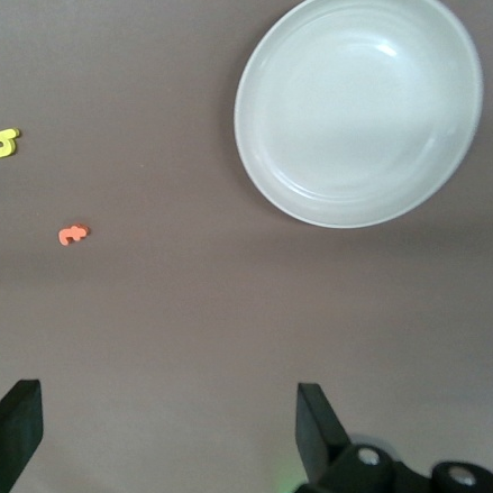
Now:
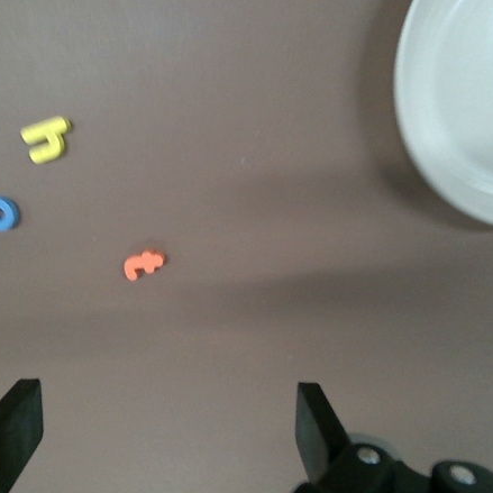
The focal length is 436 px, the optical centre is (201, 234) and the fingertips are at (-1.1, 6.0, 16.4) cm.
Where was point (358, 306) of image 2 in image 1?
[221, 271]
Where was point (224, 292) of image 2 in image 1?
[130, 256]
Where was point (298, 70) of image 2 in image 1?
[178, 104]
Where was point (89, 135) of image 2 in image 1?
[32, 140]
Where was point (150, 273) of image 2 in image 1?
[77, 241]
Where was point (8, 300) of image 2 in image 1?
out of view
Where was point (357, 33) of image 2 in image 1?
[218, 80]
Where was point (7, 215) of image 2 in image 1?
out of view
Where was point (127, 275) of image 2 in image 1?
[61, 241]
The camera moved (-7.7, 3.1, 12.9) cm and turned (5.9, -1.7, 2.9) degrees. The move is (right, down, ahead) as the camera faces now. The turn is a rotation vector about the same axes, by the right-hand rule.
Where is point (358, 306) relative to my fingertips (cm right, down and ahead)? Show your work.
Same point in image 1: (221, 271)
Lens distortion: small
Without the rotation = (221, 271) rotated by (-5.9, 1.7, -2.9) degrees = (237, 315)
Shift in x = 237 - 358 = -121 px
Pixels from centre = 237 - 201 = 36 px
Depth = (focal length * move right - pixels from centre * move ahead) / shift = (436 * (-7.7) - 36 * 12.9) / (-121) = (-3357.2 - 464.4) / (-121) = -3821.6 / (-121) = 31.6 cm
Right of the camera = (x - centre x) * depth / focal length = (358 - 201) * 31.6 / 436 = 11.4 cm
Down from the camera = (y - centre y) * depth / focal length = (306 - 234) * 31.6 / 436 = 5.2 cm
Offset = (right, down, depth) - fingertips = (11.4, 5.2, 31.6) - (-1.1, 6.0, 16.4) = (12.5, -0.8, 15.2) cm
Between the fingers? no
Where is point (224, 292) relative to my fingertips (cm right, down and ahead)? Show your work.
Same point in image 1: (130, 256)
Lens distortion: small
Without the rotation = (130, 256) rotated by (-5.9, 1.7, -2.9) degrees = (145, 304)
Shift in x = 145 - 224 = -79 px
Pixels from centre = 145 - 201 = -56 px
Depth = (focal length * move right - pixels from centre * move ahead) / shift = (436 * (-7.7) - (-56) * 12.9) / (-79) = (-3357.2 - (-722.4)) / (-79) = -2634.8 / (-79) = 33.4 cm
Right of the camera = (x - centre x) * depth / focal length = (224 - 201) * 33.4 / 436 = 1.8 cm
Down from the camera = (y - centre y) * depth / focal length = (292 - 234) * 33.4 / 436 = 4.4 cm
Offset = (right, down, depth) - fingertips = (1.8, 4.4, 33.4) - (-1.1, 6.0, 16.4) = (2.9, -1.6, 17.0) cm
Between the fingers? no
